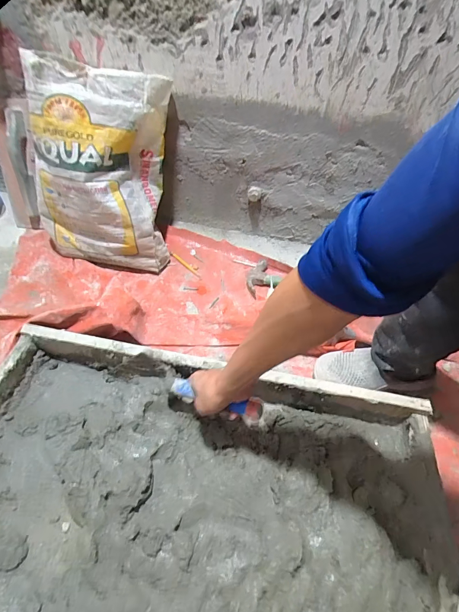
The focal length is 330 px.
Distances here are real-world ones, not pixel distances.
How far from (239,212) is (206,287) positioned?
0.267 meters

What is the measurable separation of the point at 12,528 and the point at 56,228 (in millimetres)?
641

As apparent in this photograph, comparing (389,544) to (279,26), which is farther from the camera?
(279,26)

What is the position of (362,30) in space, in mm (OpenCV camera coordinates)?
(258, -534, 640)

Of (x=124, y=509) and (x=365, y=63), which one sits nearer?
(x=124, y=509)

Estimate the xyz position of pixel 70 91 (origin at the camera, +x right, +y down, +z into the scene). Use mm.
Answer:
(-308, -417, 642)

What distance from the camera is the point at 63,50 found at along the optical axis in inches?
29.52

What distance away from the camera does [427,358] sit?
559 mm

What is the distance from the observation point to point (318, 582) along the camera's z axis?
43.7cm

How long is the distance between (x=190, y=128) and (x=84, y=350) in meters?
0.587

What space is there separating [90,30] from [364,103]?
0.607 m

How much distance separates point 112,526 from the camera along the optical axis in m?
0.477

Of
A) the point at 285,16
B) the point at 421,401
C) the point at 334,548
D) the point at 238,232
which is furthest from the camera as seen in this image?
the point at 238,232

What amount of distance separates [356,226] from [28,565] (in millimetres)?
601

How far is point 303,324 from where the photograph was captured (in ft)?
1.106

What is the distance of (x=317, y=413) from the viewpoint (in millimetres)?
632

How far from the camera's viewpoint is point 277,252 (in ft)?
3.286

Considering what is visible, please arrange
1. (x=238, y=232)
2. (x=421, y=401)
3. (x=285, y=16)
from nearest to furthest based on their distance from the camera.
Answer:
(x=421, y=401) < (x=285, y=16) < (x=238, y=232)

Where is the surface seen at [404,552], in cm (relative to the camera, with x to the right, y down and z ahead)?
(25.9, 36.5, 48.8)

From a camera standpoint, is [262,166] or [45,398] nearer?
[45,398]

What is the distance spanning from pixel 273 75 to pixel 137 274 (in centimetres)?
56.0

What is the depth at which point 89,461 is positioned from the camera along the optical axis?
1.754 feet

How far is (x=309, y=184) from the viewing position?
2.887 feet
